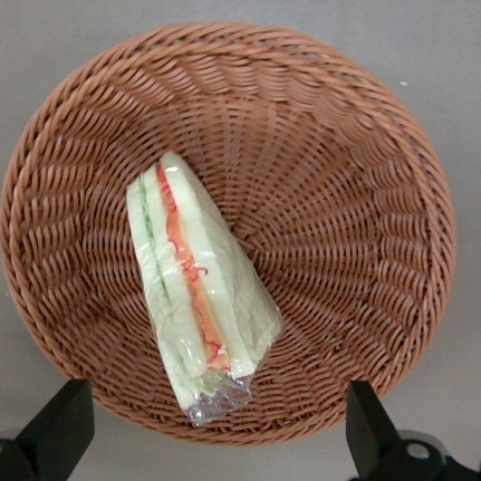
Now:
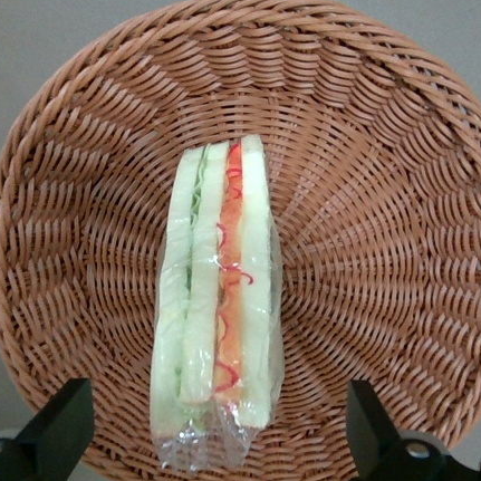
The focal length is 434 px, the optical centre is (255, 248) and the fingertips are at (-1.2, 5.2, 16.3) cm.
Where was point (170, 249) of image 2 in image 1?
[144, 272]
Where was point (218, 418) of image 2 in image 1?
[217, 381]
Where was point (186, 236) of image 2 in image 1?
[151, 257]
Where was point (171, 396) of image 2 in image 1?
[180, 379]
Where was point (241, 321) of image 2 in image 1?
[208, 305]
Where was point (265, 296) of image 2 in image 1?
[219, 279]
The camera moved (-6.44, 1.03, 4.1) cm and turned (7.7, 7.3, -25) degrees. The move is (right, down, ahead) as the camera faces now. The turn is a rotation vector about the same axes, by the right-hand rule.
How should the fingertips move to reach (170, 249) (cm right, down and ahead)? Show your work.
Same point in image 1: (144, 272)
Lens distortion: small
Without the rotation = (144, 272) rotated by (-7.7, -7.3, 25) degrees = (71, 267)
Shift in x = 71 - 170 = -99 px
Pixels from centre = 71 - 255 = -184 px
Depth = (focal length * move right - pixels from centre * move ahead) / shift = (434 * (-6.44) - (-184) * 4.1) / (-99) = (-2794.96 - (-754.4)) / (-99) = -2040.56 / (-99) = 20.6 cm
Right of the camera = (x - centre x) * depth / focal length = (170 - 255) * 20.6 / 434 = -4.0 cm
Down from the camera = (y - centre y) * depth / focal length = (249 - 248) * 20.6 / 434 = 0.0 cm
Offset = (right, down, depth) - fingertips = (-4.0, 0.0, 20.6) - (-1.2, 5.2, 16.3) = (-2.8, -5.2, 4.3) cm
If I closed now, would that point be between the fingertips? no
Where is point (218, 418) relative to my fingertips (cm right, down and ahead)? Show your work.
Same point in image 1: (217, 381)
Lens distortion: small
Without the rotation = (217, 381) rotated by (-7.7, -7.3, 25) degrees = (88, 407)
Shift in x = 88 - 218 = -130 px
Pixels from centre = 88 - 255 = -167 px
Depth = (focal length * move right - pixels from centre * move ahead) / shift = (434 * (-6.44) - (-167) * 4.1) / (-130) = (-2794.96 - (-684.7)) / (-130) = -2110.26 / (-130) = 16.2 cm
Right of the camera = (x - centre x) * depth / focal length = (218 - 255) * 16.2 / 434 = -1.4 cm
Down from the camera = (y - centre y) * depth / focal length = (418 - 248) * 16.2 / 434 = 6.3 cm
Offset = (right, down, depth) - fingertips = (-1.4, 6.3, 16.2) - (-1.2, 5.2, 16.3) = (-0.2, 1.1, -0.1) cm
If I closed now, would that point be between the fingertips? maybe
